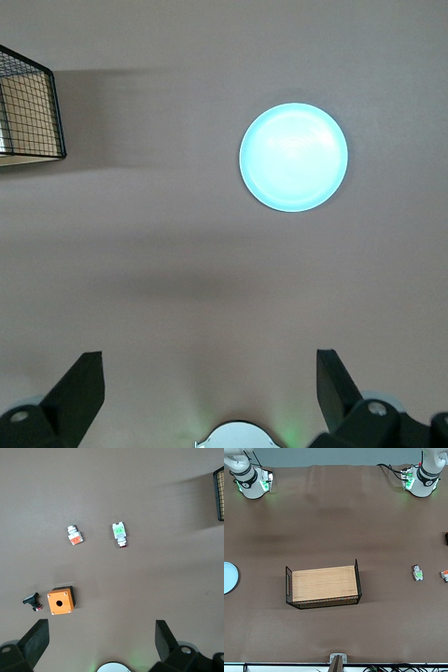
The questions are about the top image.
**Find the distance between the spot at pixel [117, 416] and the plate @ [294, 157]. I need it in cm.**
63.5

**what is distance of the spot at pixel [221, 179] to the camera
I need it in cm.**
65.5

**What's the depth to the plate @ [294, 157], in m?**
0.631

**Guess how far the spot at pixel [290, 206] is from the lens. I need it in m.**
0.639

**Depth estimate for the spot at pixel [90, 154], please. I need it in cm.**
67.4

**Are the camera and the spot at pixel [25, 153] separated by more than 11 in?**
yes

